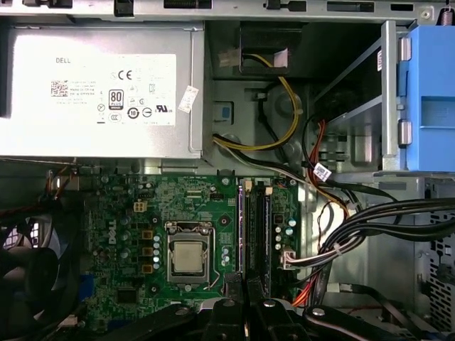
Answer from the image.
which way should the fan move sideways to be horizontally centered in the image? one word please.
right
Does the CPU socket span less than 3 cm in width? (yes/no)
No
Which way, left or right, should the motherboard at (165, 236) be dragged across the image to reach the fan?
left
